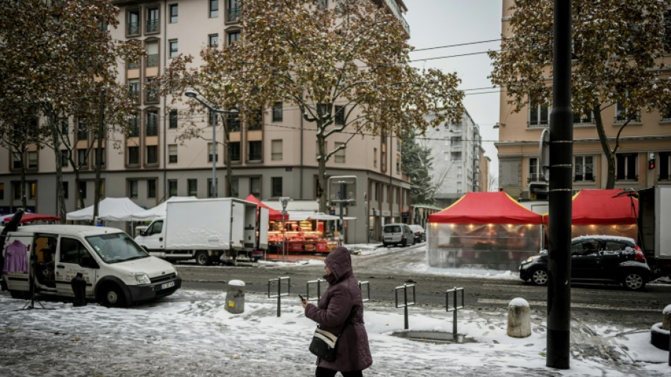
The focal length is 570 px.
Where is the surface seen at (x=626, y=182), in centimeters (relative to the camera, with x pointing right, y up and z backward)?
(1875, 36, -3653)

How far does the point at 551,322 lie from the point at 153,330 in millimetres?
6601

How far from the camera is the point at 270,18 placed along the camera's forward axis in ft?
91.1

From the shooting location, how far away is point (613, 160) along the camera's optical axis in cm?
2539

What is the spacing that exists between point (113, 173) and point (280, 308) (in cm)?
4354

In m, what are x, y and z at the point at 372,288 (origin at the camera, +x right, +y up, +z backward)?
(1.11, -3.01, -17.02)

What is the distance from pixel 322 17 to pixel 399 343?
80.5ft

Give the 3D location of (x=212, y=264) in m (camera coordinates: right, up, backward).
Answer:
(-5.52, -3.42, -25.38)

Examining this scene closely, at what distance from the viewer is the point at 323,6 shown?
34.9 metres

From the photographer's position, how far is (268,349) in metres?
8.69

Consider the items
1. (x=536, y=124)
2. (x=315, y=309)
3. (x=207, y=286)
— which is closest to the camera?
(x=315, y=309)

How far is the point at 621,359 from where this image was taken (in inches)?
331

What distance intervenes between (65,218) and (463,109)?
23013 millimetres

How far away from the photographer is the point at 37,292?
43.2 ft

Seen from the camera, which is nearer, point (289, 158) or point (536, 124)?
point (536, 124)

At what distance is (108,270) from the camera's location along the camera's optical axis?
41.0 ft

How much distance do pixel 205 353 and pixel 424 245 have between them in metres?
41.5

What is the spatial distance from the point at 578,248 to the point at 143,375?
15000 mm

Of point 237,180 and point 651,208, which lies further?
point 237,180

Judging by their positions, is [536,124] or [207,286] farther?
[536,124]

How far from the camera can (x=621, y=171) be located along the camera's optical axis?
3659 centimetres

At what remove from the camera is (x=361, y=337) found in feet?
16.0

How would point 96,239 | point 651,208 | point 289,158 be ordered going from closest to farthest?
point 96,239 → point 651,208 → point 289,158
